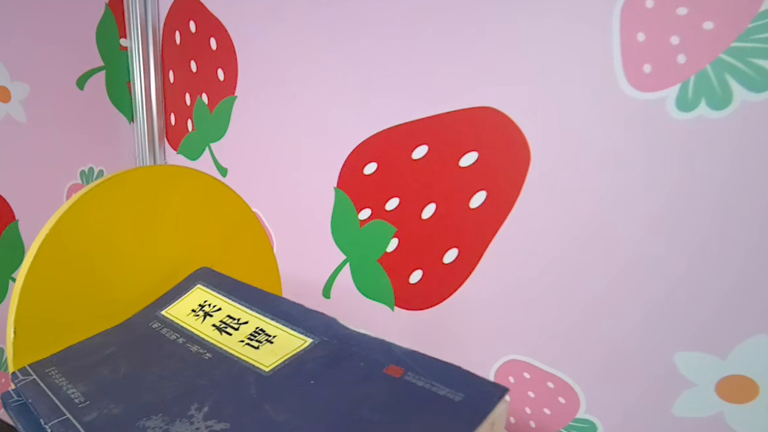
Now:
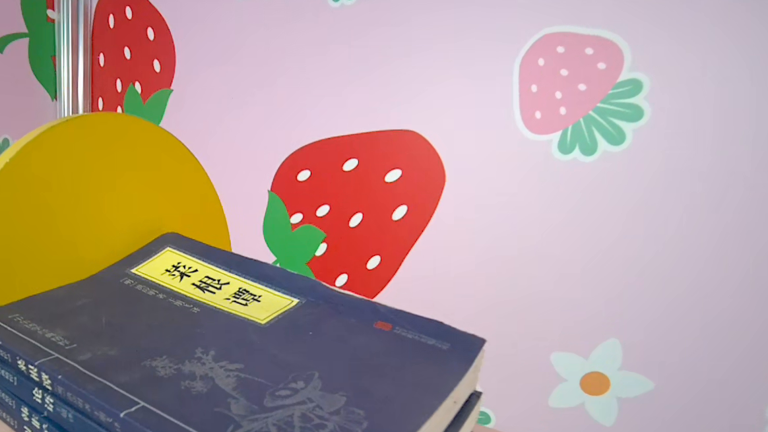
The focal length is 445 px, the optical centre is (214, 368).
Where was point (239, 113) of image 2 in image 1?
[301, 111]
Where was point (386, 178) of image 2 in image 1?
[461, 162]
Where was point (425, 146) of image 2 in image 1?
[505, 122]
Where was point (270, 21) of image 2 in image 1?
[328, 10]
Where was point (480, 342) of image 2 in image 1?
[500, 392]
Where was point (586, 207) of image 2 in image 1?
[718, 174]
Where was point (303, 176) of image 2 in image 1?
[370, 169]
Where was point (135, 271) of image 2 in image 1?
[165, 313]
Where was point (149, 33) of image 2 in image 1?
[212, 44]
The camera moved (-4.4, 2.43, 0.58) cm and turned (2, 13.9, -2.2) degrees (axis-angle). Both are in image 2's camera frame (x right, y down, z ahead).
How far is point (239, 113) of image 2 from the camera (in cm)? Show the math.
Match in image 1: (301, 111)
Lens distortion: small, but non-square pixels can throw off triangulation
Estimated depth ~ 50.6 cm
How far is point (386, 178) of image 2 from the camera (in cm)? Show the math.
Match in image 1: (461, 162)
Lens distortion: small, but non-square pixels can throw off triangulation
Estimated depth ~ 42.1 cm
